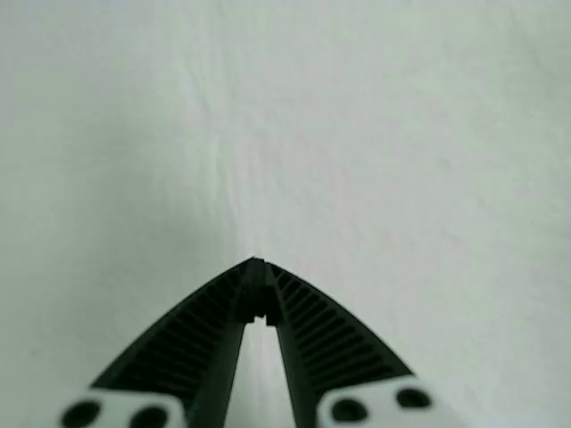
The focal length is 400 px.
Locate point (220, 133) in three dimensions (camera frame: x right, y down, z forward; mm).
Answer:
(-30, -41, 219)

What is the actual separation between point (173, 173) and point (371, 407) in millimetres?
175

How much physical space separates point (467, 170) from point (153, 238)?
16.7 cm

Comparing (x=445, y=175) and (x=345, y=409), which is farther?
(x=445, y=175)

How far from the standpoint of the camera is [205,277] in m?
0.217

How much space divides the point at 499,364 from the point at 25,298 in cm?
25.5

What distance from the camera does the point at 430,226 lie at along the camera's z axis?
198 mm

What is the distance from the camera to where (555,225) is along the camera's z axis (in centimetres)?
19.1

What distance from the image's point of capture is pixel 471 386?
187 millimetres

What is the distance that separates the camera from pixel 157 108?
0.746 ft

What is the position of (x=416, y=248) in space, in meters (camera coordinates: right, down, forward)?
(0.068, 0.019, 0.198)

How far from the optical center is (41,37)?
248mm

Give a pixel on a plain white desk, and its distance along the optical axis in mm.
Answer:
[357,134], 210 mm

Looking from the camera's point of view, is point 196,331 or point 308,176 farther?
point 308,176

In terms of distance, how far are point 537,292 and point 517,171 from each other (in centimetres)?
5.8

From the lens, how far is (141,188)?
8.90 inches

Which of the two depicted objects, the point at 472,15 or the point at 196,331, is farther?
the point at 472,15

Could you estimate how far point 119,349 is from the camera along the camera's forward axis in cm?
22.7
